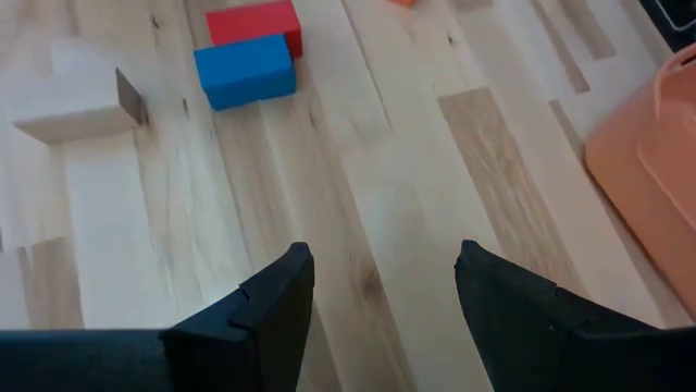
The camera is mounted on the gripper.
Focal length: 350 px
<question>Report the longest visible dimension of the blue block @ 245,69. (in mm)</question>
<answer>roughly 60 millimetres</answer>
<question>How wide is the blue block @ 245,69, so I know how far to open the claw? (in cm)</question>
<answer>roughly 3.7 centimetres</answer>
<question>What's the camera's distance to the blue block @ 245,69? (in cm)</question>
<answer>roughly 22.8 centimetres</answer>
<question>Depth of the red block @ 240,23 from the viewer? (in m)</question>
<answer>roughly 0.239 metres</answer>
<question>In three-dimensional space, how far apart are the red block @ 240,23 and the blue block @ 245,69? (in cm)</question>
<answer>roughly 3.7 centimetres</answer>
